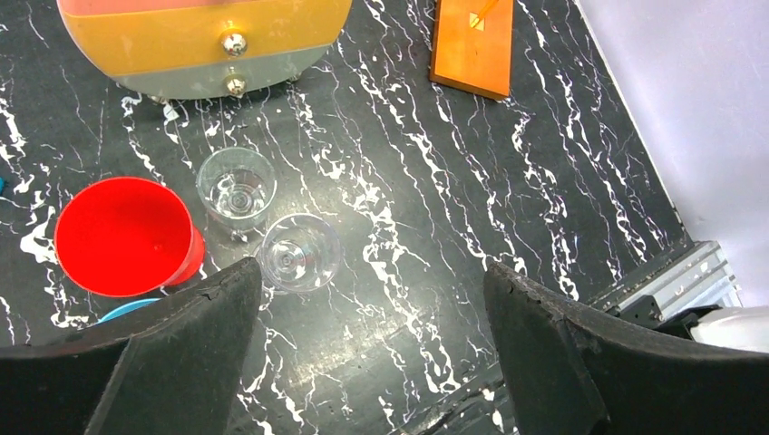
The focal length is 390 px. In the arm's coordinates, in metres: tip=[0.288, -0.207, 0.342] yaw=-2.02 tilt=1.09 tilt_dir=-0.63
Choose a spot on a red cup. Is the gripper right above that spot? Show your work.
Red cup: pixel (129, 244)
Spot straight below the gripper: (284, 285)
Offset right in the picture ≈ -0.143 m
Offset up in the picture ≈ 0.032 m
Picture right, in the arm's axes = (cos(yaw), sin(yaw)) = (cos(-2.02), sin(-2.02)) = (-0.434, -0.901)
Picture up, in the arm's axes = (-sin(yaw), cos(yaw)) = (0.901, -0.434)
Move = offset right × picture right + offset up × picture up = -0.143 × (-0.434, -0.901) + 0.032 × (0.901, -0.434) = (0.091, 0.115) m
New position = tip + move = (0.288, -0.207) + (0.091, 0.115) = (0.379, -0.092) m
Distance to move = √(0.091² + 0.115²) = 0.147 m
Lined up (within 0.02 m)? 0.147 ≥ 0.02, so no
